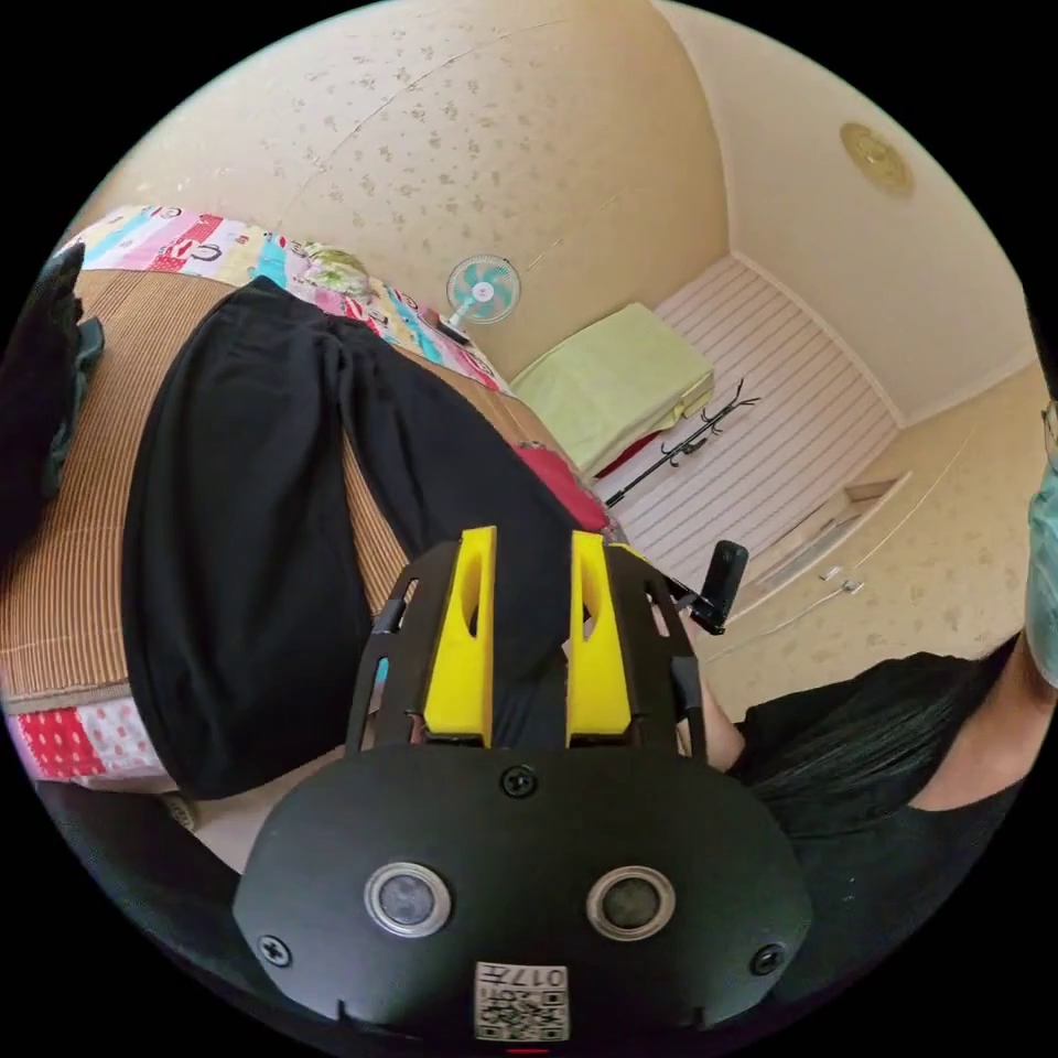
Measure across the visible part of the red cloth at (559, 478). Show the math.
Actual size ≈ 31.6 cm
Endpoints: (532, 446), (604, 530)
Apparent size = √((604 - 532)² + (530 - 446)²) = 111 px
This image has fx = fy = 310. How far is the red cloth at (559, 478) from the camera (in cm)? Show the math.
Distance = focal length × actual size / apparent size = 310 × 31.6 / 111 = 88.3 cm
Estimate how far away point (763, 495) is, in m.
2.179
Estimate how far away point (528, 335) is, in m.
1.973
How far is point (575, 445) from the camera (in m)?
2.210
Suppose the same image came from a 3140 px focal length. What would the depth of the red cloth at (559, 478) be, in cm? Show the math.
Distance = focal length × actual size / apparent size = 3140 × 31.6 / 111 = 893.9 cm
